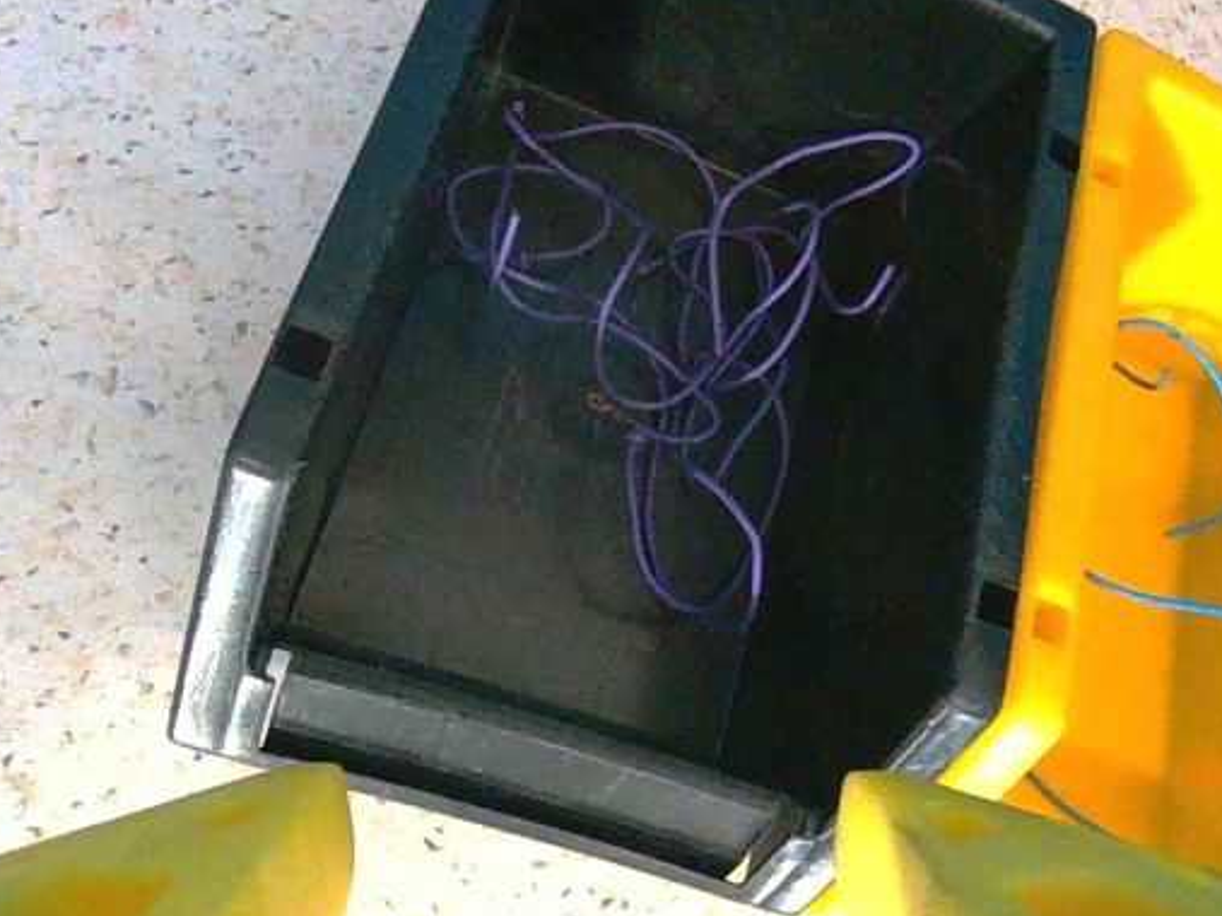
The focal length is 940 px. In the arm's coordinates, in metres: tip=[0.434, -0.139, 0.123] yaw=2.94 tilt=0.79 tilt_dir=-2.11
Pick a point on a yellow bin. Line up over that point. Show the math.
Yellow bin: pixel (1158, 189)
Going straight down, the gripper lands at: (457, 781)
Error right in the image ≈ 0.146 m
Error up in the image ≈ 0.125 m
Image right, in the arm's axes = (cos(yaw), sin(yaw)) = (cos(2.94), sin(2.94)) = (-0.980, 0.200)
Image up, in the arm's axes = (-sin(yaw), cos(yaw)) = (-0.200, -0.980)
Move = error right × image right + error up × image up = 0.146 × (-0.980, 0.200) + 0.125 × (-0.200, -0.980) = (-0.168, -0.093) m
Target = tip + move = (0.434, -0.139) + (-0.168, -0.093) = (0.266, -0.232) m
Distance to move = √((-0.168)² + (-0.093)²) = 0.192 m
Lined up already (within 0.02 m)? 0.192 ≥ 0.02, so no
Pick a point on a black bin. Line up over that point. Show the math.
Black bin: pixel (292, 505)
Going straight down, the gripper lands at: (457, 781)
Error right in the image ≈ -0.030 m
Error up in the image ≈ 0.039 m
Image right, in the arm's axes = (cos(yaw), sin(yaw)) = (cos(2.94), sin(2.94)) = (-0.980, 0.200)
Image up, in the arm's axes = (-sin(yaw), cos(yaw)) = (-0.200, -0.980)
Move = error right × image right + error up × image up = -0.030 × (-0.980, 0.200) + 0.039 × (-0.200, -0.980) = (0.022, -0.044) m
Target = tip + move = (0.434, -0.139) + (0.022, -0.044) = (0.456, -0.183) m
Distance to move = √(0.022² + (-0.044)²) = 0.049 m
Lined up already (within 0.02 m)? 0.049 ≥ 0.02, so no
